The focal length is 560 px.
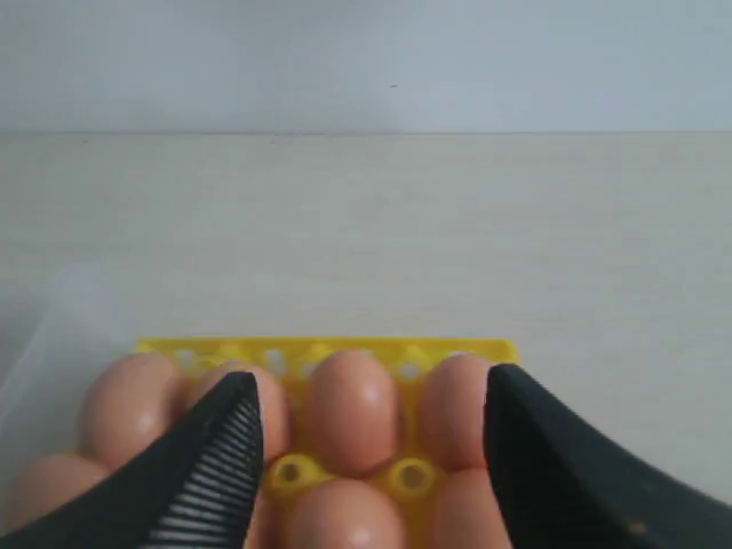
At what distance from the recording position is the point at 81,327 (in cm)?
27.7

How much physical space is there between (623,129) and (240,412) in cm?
40.6

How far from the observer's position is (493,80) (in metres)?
0.408

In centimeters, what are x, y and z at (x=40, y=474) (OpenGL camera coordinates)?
(-11.2, -7.7, -19.7)

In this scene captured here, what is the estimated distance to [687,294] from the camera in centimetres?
32.1

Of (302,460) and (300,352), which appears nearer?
(302,460)

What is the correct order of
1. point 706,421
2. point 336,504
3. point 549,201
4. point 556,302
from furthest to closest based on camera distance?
point 549,201 → point 556,302 → point 706,421 → point 336,504

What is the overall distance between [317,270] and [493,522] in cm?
20.7

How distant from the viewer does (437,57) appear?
1.313ft

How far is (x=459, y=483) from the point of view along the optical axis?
0.204 metres

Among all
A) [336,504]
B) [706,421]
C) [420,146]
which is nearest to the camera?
[336,504]

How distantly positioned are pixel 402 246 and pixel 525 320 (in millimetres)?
92

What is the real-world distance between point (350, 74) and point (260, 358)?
23.7cm

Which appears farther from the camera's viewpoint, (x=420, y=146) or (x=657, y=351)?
(x=420, y=146)

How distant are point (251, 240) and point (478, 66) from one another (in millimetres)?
201

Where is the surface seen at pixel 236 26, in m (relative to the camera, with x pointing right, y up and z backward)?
(-0.091, 0.160, -0.402)

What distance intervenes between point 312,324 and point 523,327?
0.393ft

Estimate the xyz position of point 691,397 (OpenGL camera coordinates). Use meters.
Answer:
(0.160, -0.071, -0.279)

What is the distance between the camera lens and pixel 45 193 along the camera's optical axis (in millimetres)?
437

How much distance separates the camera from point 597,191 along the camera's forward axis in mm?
385

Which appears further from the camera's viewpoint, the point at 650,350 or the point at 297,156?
the point at 297,156

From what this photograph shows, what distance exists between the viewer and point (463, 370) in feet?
0.727

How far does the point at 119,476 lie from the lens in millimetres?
79
